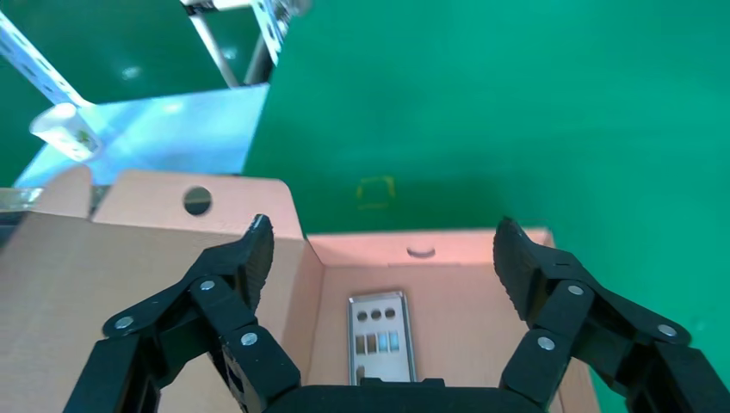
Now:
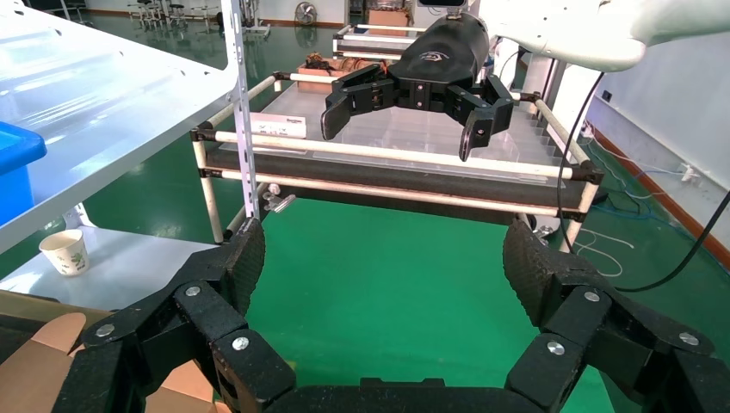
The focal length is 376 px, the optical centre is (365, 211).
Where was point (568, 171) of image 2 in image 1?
out of view
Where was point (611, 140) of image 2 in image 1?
out of view
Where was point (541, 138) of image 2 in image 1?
out of view
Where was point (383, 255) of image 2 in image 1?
[463, 30]
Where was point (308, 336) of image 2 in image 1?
[397, 146]
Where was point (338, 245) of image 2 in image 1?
[397, 33]
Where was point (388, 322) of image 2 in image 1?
[500, 106]
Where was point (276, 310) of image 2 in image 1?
[343, 125]
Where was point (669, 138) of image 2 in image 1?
out of view
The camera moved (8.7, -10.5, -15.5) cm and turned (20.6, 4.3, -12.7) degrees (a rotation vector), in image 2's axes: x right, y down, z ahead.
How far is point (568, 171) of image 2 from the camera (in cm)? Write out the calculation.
Match in image 1: out of view, so can't triangulate
Estimated depth ≈ 91.2 cm
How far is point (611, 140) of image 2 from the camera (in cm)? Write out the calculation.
Match in image 1: out of view, so can't triangulate
Estimated depth ≈ 286.8 cm
